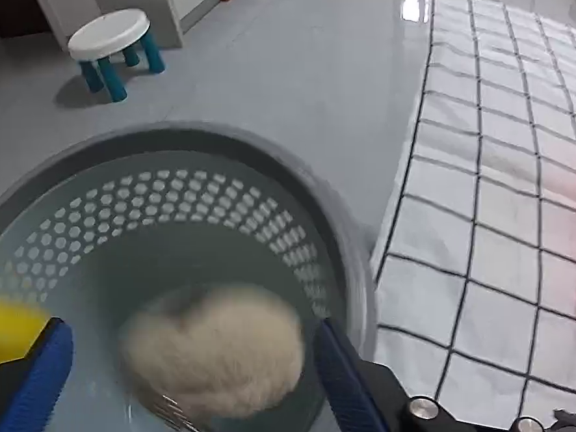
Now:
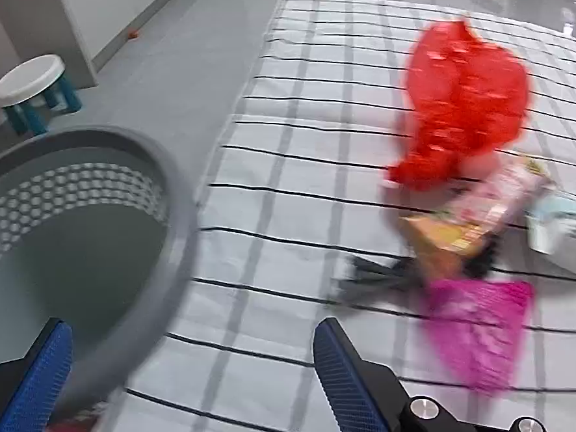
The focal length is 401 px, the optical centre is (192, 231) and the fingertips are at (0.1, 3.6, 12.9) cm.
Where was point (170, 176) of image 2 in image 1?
[341, 235]
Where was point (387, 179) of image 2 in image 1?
out of view
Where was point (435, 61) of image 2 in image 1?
out of view
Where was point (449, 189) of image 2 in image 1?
out of view
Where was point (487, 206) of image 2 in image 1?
out of view
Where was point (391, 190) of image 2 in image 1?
out of view
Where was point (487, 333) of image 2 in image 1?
out of view
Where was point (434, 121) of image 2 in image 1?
out of view
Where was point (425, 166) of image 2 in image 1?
out of view
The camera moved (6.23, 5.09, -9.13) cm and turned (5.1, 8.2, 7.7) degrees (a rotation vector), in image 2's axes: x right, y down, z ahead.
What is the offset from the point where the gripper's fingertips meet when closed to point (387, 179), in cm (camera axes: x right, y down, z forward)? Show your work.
Same point in image 1: out of view, so can't triangulate
Depth ≈ 25.1 cm
Right of the camera ≈ 13.5 cm
Down from the camera ≈ -3.6 cm
From the fingertips = (right, down, depth) - fingertips = (13.5, -3.6, 25.1) - (0.1, 3.6, 12.9) = (13.4, -7.2, 12.2) cm
Is that point where the fingertips would close? no
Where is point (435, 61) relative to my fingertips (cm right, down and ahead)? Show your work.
Same point in image 1: out of view, so can't triangulate
Depth ≈ 23.4 cm
Right of the camera ≈ 17.8 cm
Down from the camera ≈ -12.4 cm
From the fingertips = (right, down, depth) - fingertips = (17.8, -12.4, 23.4) - (0.1, 3.6, 12.9) = (17.7, -16.0, 10.5) cm
Is that point where the fingertips would close? no
